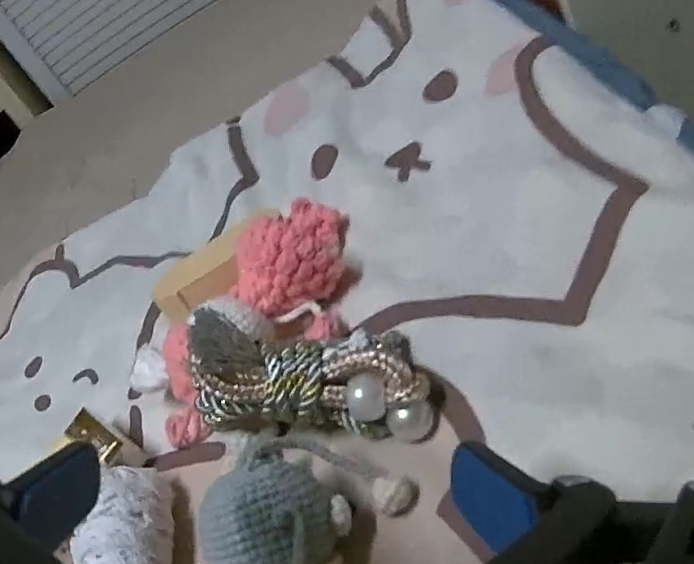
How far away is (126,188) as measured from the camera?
0.57 meters

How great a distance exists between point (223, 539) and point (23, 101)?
1.05 m

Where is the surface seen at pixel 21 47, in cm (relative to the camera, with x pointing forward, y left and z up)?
(94.6, 59.1, 44.4)

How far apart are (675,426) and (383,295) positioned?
5.99 inches

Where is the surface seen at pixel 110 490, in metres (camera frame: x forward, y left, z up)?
(0.235, 0.100, -0.090)

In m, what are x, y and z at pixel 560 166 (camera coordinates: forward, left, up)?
(0.260, -0.097, 0.052)

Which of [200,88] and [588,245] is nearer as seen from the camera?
[588,245]

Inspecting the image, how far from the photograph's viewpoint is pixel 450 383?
0.772ft

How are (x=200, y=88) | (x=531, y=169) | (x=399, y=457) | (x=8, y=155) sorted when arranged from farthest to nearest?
(x=8, y=155)
(x=200, y=88)
(x=531, y=169)
(x=399, y=457)

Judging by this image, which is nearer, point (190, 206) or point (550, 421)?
point (550, 421)

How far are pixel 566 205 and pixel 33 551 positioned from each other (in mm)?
239

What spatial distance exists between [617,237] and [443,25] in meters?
0.20

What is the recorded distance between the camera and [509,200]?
274 mm

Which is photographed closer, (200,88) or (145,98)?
(200,88)

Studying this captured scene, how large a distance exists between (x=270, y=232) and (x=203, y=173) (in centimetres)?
18.8

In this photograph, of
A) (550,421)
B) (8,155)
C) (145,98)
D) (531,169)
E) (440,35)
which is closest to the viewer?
(550,421)

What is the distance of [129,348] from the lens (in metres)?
0.36

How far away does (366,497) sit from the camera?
0.22 metres

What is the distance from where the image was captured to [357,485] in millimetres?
226

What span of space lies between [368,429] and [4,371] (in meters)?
0.35

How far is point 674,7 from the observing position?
28.7cm

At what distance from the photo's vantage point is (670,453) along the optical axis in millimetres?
163

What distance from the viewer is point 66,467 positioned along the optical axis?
0.11 metres
